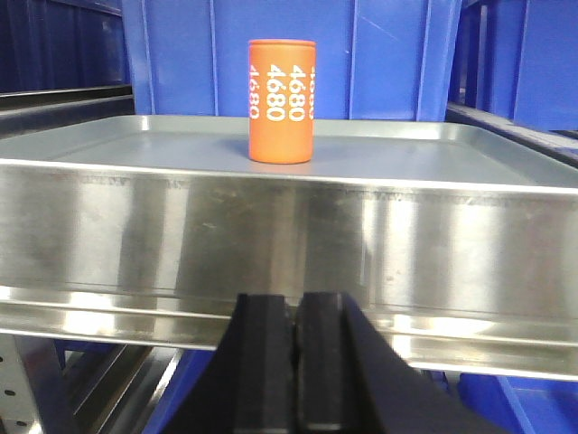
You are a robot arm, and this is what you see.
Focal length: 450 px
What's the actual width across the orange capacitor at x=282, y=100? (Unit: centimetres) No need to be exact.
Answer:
4 cm
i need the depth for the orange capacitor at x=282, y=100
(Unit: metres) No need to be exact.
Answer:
0.29 m
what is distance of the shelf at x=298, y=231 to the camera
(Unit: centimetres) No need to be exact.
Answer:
22 cm
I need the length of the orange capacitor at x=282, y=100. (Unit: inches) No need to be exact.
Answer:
3 in
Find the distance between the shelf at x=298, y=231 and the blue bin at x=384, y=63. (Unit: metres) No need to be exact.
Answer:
0.28 m
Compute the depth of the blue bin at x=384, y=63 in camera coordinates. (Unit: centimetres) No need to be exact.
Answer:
44 cm
